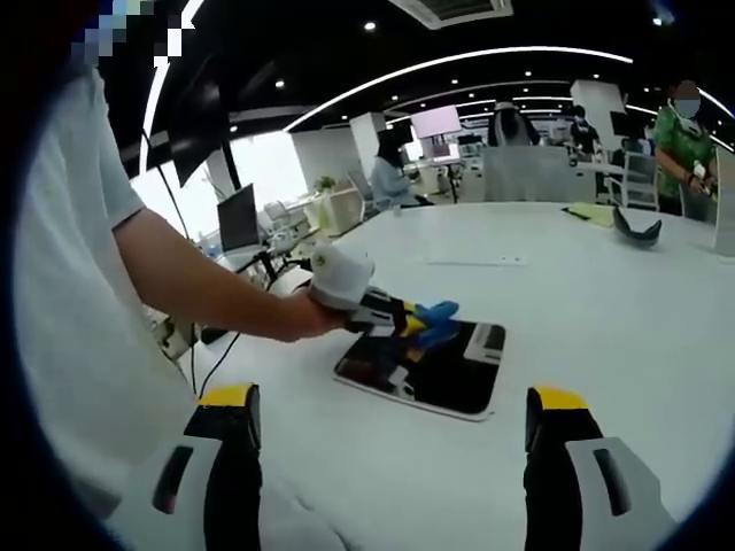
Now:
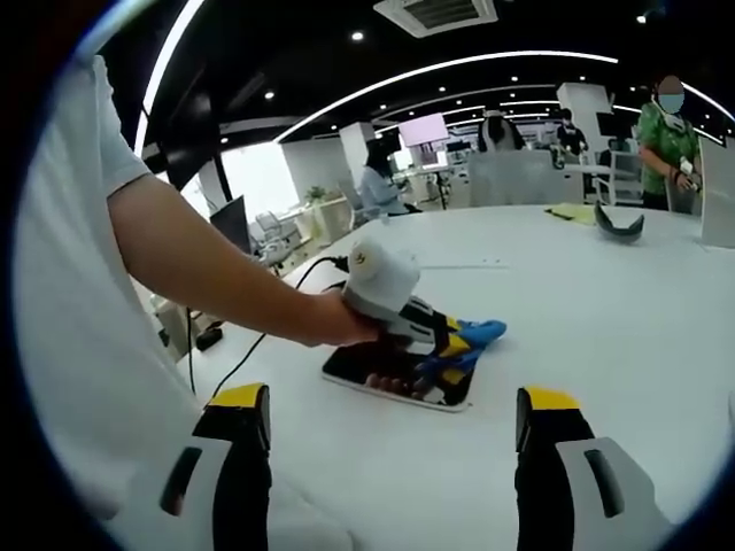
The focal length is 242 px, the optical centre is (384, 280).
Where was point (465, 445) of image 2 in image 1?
[477, 453]
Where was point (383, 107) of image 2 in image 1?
[394, 98]
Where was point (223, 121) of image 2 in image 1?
[232, 109]
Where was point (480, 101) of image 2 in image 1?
[492, 95]
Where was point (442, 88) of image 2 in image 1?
[455, 81]
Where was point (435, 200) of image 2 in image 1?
[446, 193]
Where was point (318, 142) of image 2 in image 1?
[329, 132]
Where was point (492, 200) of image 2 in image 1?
[505, 195]
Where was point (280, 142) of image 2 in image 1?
[290, 132]
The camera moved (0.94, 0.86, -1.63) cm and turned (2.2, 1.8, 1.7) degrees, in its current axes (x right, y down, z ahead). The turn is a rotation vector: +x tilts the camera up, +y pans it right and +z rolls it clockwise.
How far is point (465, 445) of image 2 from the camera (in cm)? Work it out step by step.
In image 1: (477, 453)
Lens distortion: too large to triangulate
Depth ≈ 19.9 cm
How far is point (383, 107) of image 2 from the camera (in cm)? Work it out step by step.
In image 1: (394, 98)
Lens distortion: too large to triangulate
Depth ≈ 465.1 cm
